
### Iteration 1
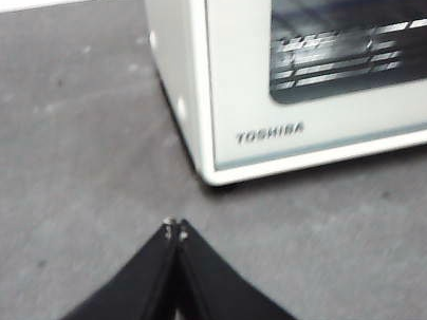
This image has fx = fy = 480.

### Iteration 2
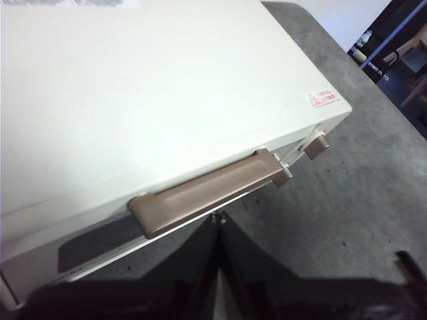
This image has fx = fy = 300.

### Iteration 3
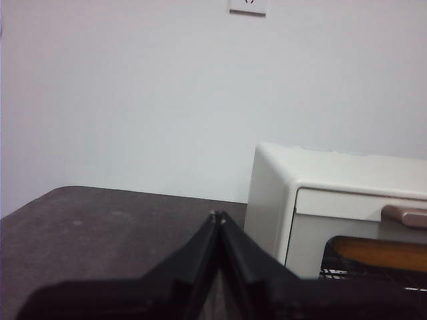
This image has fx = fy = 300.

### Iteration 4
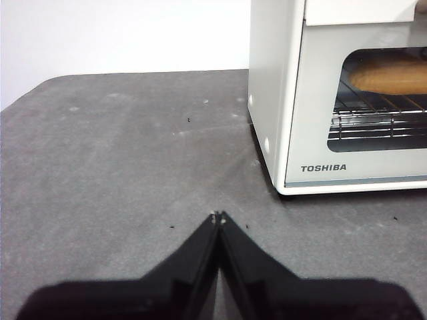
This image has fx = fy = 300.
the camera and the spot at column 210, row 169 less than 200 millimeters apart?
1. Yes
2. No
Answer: 2
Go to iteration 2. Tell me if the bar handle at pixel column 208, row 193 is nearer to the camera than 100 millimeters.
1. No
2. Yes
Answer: 1
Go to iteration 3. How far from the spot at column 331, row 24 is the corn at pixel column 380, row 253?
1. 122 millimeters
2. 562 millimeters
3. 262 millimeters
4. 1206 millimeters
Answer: 2
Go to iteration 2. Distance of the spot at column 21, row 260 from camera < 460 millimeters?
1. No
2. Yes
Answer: 2
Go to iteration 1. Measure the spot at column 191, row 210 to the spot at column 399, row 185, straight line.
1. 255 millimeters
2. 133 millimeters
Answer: 2
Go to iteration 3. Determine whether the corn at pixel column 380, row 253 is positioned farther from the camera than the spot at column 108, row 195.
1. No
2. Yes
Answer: 1
